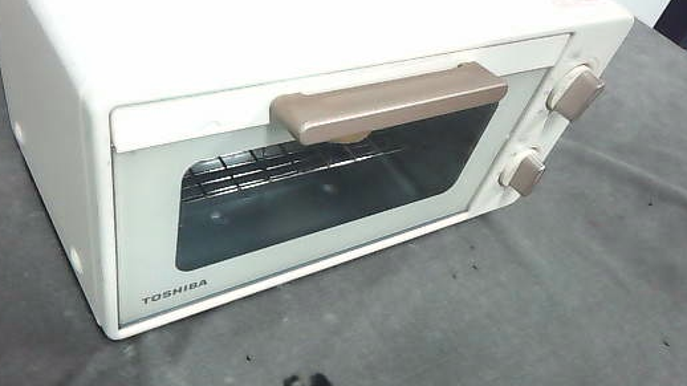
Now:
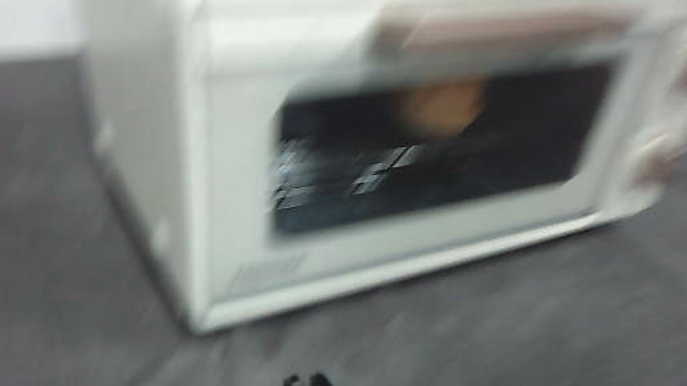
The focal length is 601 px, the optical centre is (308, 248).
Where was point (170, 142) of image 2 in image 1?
[87, 198]
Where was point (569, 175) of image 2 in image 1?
[449, 186]
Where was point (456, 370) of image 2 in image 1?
[340, 359]
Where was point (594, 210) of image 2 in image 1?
[471, 207]
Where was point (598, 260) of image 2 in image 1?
[470, 247]
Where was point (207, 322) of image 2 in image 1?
[125, 331]
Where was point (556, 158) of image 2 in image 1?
[435, 176]
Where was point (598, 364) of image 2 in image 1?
[455, 348]
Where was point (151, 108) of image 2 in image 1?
[68, 158]
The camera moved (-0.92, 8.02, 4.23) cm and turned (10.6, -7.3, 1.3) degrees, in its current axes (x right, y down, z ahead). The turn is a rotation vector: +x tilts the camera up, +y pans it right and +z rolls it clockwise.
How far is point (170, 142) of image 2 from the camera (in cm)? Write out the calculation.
In image 1: (87, 198)
Lens distortion: small
With the camera's turn undone = (87, 198) rotated by (-10.6, 7.3, -1.3) degrees = (170, 313)
Parallax in y = 313 − 142 = 171 px
Pixels from centre = 313 − 248 = 65 px
Depth = (focal length × move down − pixels from centre × move ahead) / parallax = (601 × 8.02 − 65 × 4.23) / 171 = (4820.02 − 274.95) / 171 = 4545.07 / 171 = 26.6 cm
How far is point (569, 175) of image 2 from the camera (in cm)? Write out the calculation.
In image 1: (449, 186)
Lens distortion: small
With the camera's turn undone = (449, 186) rotated by (-10.6, 7.3, -1.3) degrees = (532, 293)
Parallax in y = 293 − 175 = 118 px
Pixels from centre = 293 − 248 = 45 px
Depth = (focal length × move down − pixels from centre × move ahead) / parallax = (601 × 8.02 − 45 × 4.23) / 118 = (4820.02 − 190.35) / 118 = 4629.67 / 118 = 39.2 cm
